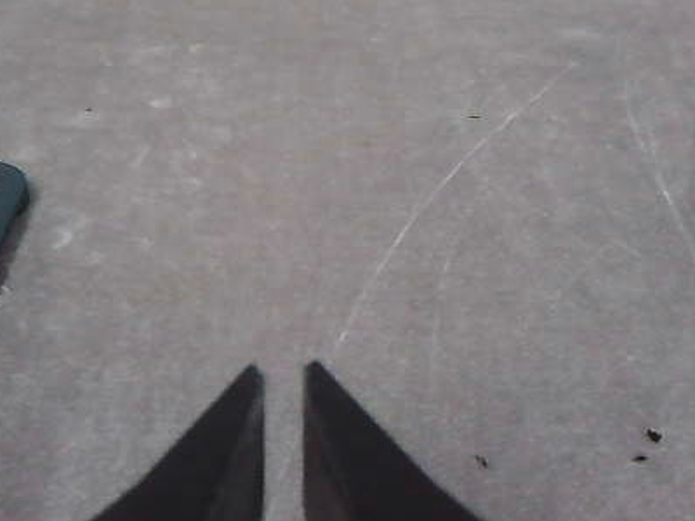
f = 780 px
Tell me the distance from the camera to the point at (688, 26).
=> 0.617 metres
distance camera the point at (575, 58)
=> 0.550 metres
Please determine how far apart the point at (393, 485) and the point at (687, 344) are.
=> 0.266 metres
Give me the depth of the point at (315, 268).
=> 0.337 metres
